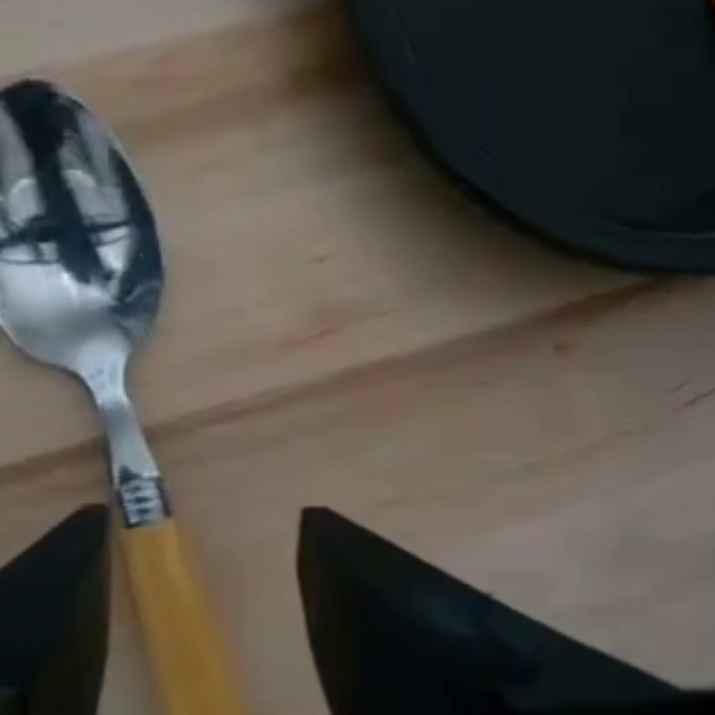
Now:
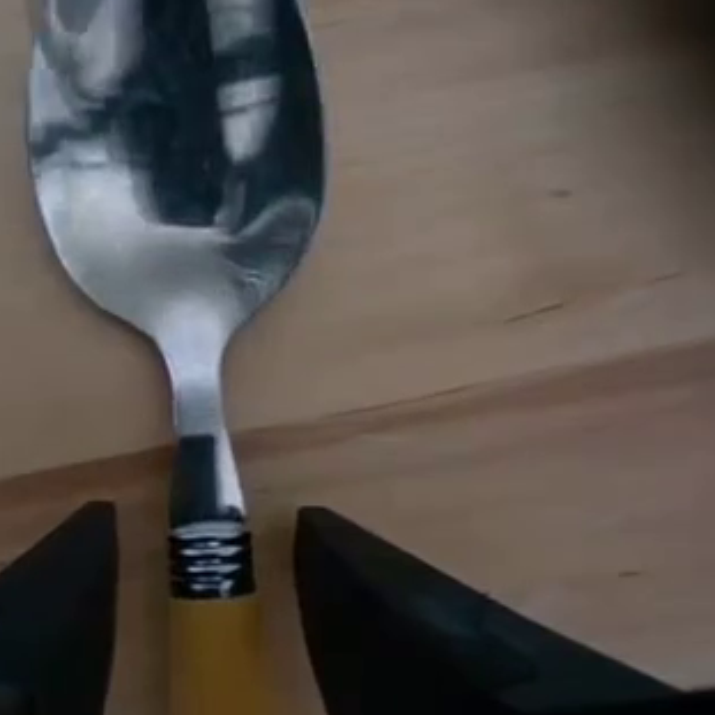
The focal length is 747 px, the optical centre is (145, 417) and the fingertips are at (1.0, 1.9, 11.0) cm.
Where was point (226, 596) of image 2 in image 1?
[154, 521]
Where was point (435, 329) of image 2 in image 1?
[251, 351]
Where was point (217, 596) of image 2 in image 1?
[148, 522]
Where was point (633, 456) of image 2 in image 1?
[387, 424]
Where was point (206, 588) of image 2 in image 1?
[140, 518]
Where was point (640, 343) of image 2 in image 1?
[380, 353]
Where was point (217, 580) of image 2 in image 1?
[146, 512]
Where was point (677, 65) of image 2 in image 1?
[384, 179]
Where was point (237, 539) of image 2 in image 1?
[156, 489]
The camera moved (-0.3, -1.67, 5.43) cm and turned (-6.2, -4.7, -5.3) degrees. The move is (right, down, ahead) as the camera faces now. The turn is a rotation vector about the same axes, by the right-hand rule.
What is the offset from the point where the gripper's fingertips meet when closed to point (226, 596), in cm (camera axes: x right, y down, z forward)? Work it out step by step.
Same point in image 1: (154, 521)
Lens distortion: small
Without the rotation = (154, 521) rotated by (6.2, 4.7, 5.3) degrees = (209, 443)
Disparity in y = 443 - 596 = -153 px
Pixels from centre = 443 - 417 = 26 px
Depth = (focal length · move down - pixels from centre · move ahead) / disparity = (747 · (-1.67) - 26 · 5.43) / (-153) = (-1247.49 - 141.18) / (-153) = -1388.67 / (-153) = 9.1 cm
Right of the camera = (x - centre x) · depth / focal length = (226 - 145) · 9.1 / 747 = 1.0 cm
Down from the camera = (y - centre y) · depth / focal length = (596 - 417) · 9.1 / 747 = 2.2 cm
Offset = (right, down, depth) - fingertips = (1.0, 2.2, 9.1) - (1.0, 1.9, 11.0) = (0.0, 0.3, -1.9) cm
Between the fingers? yes
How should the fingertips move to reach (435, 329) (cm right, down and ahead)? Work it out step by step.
Same point in image 1: (251, 351)
Lens distortion: small
Without the rotation = (251, 351) rotated by (6.2, 4.7, 5.3) degrees = (326, 280)
Disparity in x = 326 - 435 = -109 px
Pixels from centre = 326 - 145 = 181 px
Depth = (focal length · move right - pixels from centre · move ahead) / disparity = (747 · (-0.3) - 181 · 5.43) / (-109) = (-224.1 - 982.83) / (-109) = -1206.93 / (-109) = 11.1 cm
Right of the camera = (x - centre x) · depth / focal length = (435 - 145) · 11.1 / 747 = 4.3 cm
Down from the camera = (y - centre y) · depth / focal length = (329 - 417) · 11.1 / 747 = -1.3 cm
Offset = (right, down, depth) - fingertips = (4.3, -1.3, 11.1) - (1.0, 1.9, 11.0) = (3.3, -3.2, 0.1) cm
Between the fingers? no
